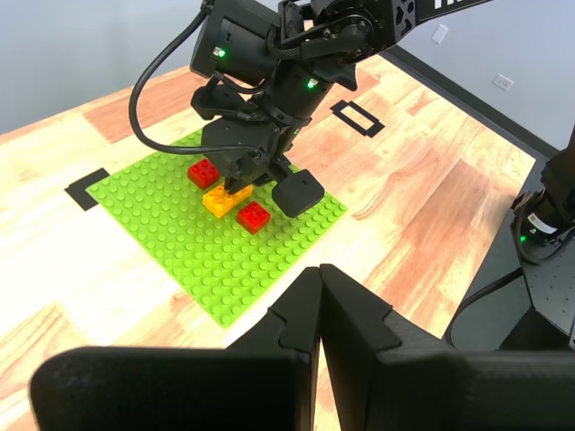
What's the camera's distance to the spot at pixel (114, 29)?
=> 1053 millimetres
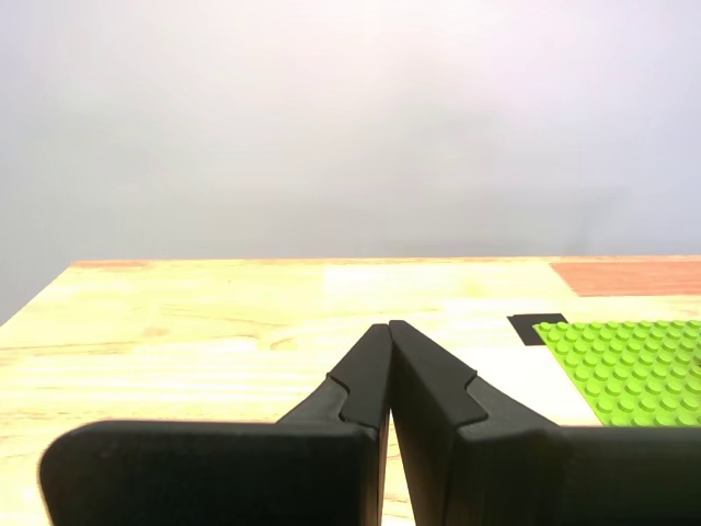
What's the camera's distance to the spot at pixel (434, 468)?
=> 68 millimetres
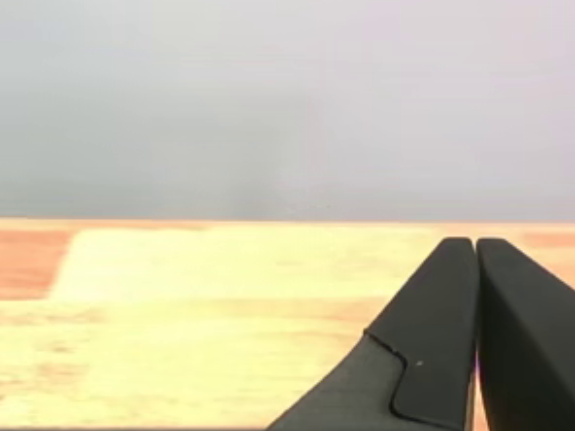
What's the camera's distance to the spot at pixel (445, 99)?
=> 1033 millimetres
